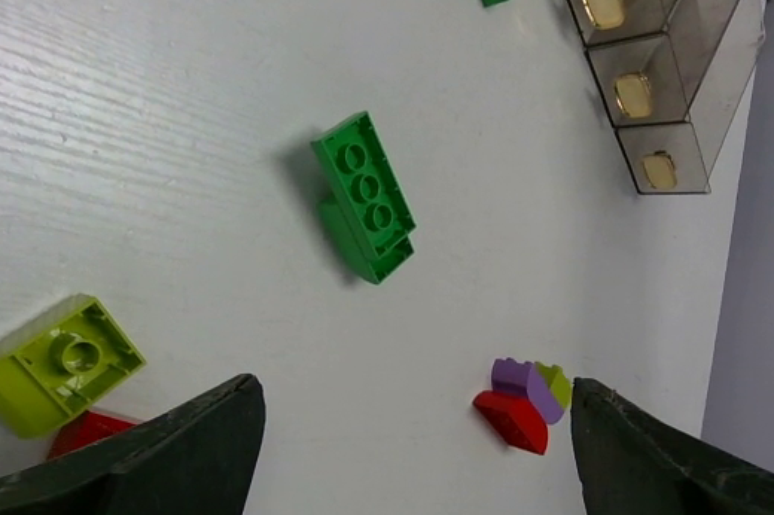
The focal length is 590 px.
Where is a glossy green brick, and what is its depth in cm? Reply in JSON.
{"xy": [349, 151], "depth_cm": 27.5}
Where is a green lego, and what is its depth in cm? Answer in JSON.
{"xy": [57, 363], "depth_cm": 20.4}
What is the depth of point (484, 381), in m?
0.416
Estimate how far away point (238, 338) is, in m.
0.275
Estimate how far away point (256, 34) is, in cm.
26.2
